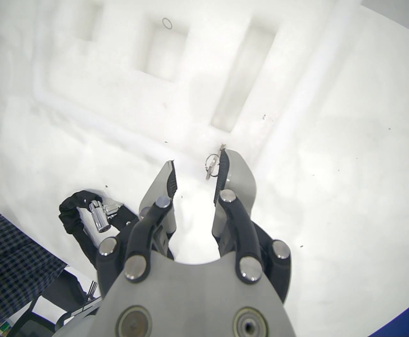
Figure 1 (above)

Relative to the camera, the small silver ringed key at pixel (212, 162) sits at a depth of 16.3 cm.
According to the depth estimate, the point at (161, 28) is 14.2 cm from the camera.
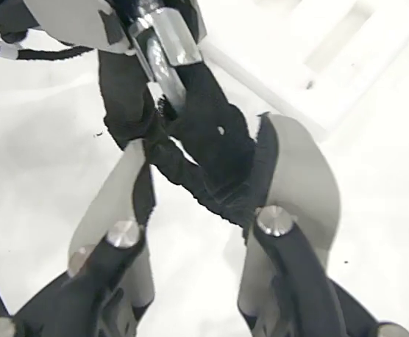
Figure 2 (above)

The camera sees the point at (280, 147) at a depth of 10.6 cm.
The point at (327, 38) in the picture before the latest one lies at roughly 13.3 cm from the camera.
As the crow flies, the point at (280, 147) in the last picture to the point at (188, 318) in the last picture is 32.8 cm.
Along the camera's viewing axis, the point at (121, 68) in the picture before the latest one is 16.2 cm out.
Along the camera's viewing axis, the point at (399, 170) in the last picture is 37.1 cm out.
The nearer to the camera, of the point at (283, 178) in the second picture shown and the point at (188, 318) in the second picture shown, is the point at (283, 178) in the second picture shown.
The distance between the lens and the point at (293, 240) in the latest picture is 8.4 cm.
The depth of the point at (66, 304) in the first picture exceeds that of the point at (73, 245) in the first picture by 41.3 cm.
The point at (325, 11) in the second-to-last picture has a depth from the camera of 12.5 cm.
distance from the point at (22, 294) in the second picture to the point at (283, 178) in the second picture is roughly 42.7 cm
